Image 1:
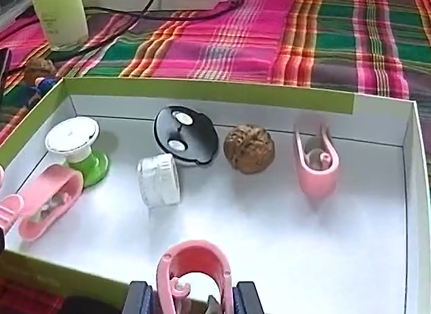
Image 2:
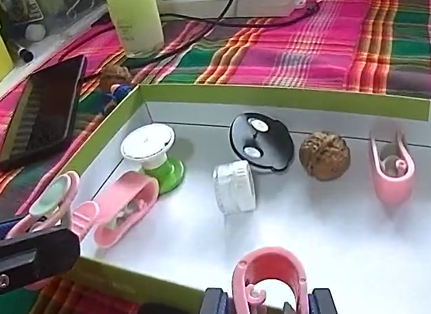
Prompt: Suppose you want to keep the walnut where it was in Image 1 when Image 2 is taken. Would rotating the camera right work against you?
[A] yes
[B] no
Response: [B]

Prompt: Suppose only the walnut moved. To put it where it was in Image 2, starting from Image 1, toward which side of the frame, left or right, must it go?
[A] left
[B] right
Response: [B]

